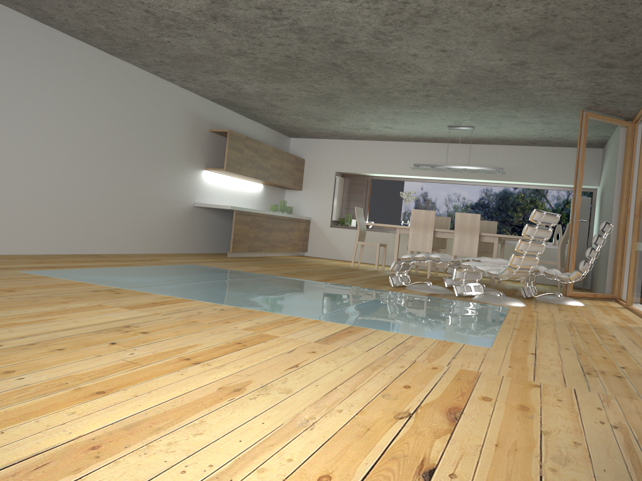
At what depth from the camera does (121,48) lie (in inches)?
255

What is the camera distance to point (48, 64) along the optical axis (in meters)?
5.96

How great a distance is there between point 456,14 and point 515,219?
262 inches

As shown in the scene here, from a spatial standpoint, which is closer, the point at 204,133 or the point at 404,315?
the point at 404,315

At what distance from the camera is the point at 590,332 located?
4176 mm

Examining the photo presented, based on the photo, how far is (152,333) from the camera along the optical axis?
8.67 ft

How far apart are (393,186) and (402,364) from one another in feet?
29.7

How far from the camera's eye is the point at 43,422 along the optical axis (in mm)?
1444

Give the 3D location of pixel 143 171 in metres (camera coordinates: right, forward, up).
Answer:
(-2.40, 7.54, 0.71)

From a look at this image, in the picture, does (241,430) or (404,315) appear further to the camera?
(404,315)

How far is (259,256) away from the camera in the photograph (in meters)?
9.68

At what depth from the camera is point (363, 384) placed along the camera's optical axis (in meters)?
2.11

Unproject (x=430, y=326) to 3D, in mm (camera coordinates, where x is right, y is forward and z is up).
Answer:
(726, 3686, -682)

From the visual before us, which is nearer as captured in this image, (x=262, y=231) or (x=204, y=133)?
(x=204, y=133)

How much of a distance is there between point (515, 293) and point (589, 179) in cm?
177

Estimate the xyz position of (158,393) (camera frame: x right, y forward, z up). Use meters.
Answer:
(-0.52, 1.77, -0.54)

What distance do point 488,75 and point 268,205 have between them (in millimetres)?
5886

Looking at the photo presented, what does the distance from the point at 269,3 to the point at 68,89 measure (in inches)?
112

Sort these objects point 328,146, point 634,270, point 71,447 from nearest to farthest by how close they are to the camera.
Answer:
point 71,447, point 634,270, point 328,146

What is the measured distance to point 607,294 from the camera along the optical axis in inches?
291

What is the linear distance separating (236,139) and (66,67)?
10.4ft

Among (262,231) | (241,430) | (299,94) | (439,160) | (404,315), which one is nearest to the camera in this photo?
(241,430)

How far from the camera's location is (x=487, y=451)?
1543 mm
